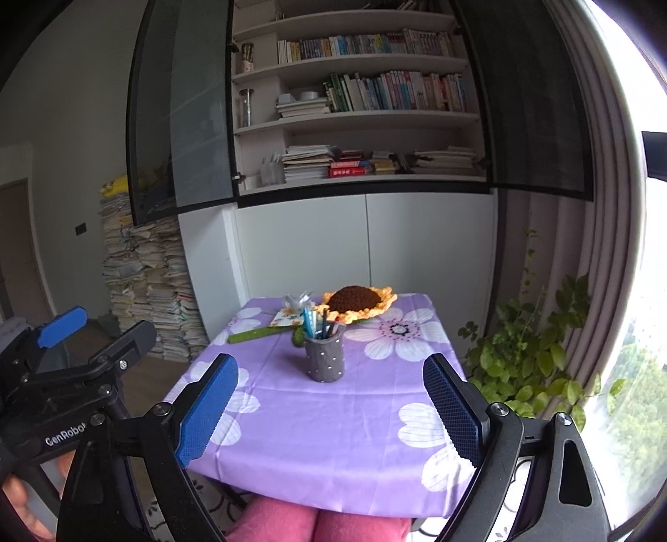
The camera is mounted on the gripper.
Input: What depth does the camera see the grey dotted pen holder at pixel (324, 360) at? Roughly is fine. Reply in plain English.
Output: The grey dotted pen holder at pixel (324, 360) has a depth from the camera of 17 inches.
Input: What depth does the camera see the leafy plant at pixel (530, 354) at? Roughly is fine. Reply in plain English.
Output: The leafy plant at pixel (530, 354) has a depth from the camera of 22 inches.
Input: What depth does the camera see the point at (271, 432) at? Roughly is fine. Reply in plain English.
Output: The point at (271, 432) has a depth from the camera of 14 inches.
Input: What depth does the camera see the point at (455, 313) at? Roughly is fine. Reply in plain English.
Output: The point at (455, 313) has a depth from the camera of 41 inches.
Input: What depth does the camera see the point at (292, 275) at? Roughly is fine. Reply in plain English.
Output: The point at (292, 275) has a depth from the camera of 41 inches.
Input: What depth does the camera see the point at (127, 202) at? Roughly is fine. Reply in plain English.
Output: The point at (127, 202) has a depth from the camera of 42 inches.
